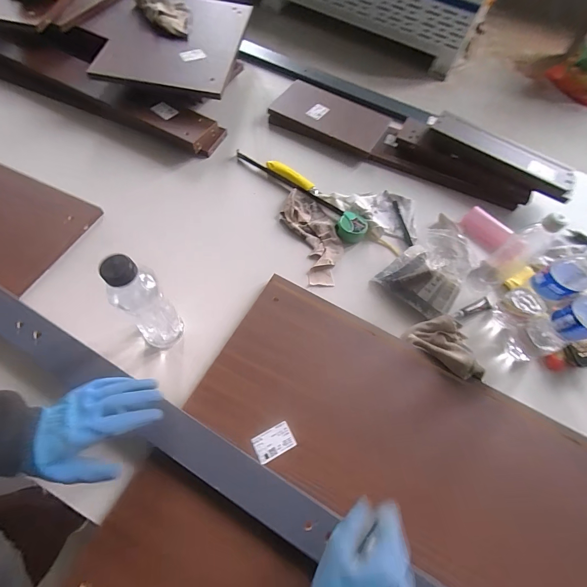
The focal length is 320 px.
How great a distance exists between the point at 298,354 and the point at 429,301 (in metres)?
0.28

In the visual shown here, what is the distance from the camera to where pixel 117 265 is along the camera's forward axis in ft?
1.29

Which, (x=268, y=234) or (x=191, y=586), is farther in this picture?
(x=268, y=234)

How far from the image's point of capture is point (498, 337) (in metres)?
0.66

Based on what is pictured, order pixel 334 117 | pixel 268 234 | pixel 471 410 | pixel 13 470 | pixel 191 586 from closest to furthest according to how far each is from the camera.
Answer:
1. pixel 13 470
2. pixel 191 586
3. pixel 471 410
4. pixel 268 234
5. pixel 334 117

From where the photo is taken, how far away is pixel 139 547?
43.4cm

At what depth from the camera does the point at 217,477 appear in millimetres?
464

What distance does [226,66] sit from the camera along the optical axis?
0.81 meters

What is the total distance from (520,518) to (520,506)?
0.02 metres

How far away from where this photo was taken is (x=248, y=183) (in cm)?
77.3

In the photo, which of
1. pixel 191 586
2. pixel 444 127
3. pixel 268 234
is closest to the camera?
pixel 191 586

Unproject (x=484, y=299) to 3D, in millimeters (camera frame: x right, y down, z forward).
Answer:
(415, 13, 689)

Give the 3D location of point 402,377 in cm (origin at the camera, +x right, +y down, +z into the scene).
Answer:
(19.3, 15.0, 56.3)

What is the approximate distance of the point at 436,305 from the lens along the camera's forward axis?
62.6 cm

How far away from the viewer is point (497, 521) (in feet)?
1.56

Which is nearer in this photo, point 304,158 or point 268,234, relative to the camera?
point 268,234

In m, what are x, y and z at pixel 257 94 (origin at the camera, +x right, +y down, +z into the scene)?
(-0.107, -0.585, 0.931)

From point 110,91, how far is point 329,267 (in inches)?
27.82

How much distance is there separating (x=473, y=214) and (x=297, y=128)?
20.55 inches

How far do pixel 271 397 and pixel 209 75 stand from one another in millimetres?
809

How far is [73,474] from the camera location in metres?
0.39

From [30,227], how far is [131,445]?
1.684 ft

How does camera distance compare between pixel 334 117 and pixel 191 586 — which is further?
pixel 334 117
